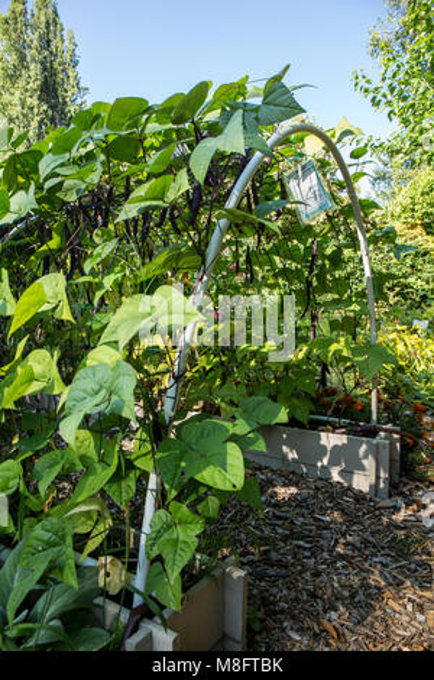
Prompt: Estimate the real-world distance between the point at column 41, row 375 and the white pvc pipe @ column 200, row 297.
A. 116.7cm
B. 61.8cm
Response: B.

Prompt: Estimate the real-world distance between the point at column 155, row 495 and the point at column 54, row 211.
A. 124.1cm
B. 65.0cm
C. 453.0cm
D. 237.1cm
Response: A.

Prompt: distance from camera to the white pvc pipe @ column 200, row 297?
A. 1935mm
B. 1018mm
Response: A.

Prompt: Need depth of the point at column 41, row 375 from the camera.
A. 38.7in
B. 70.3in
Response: B.

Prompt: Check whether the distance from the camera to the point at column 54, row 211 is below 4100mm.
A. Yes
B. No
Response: A.

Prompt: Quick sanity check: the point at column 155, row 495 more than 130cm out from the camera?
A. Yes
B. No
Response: A.

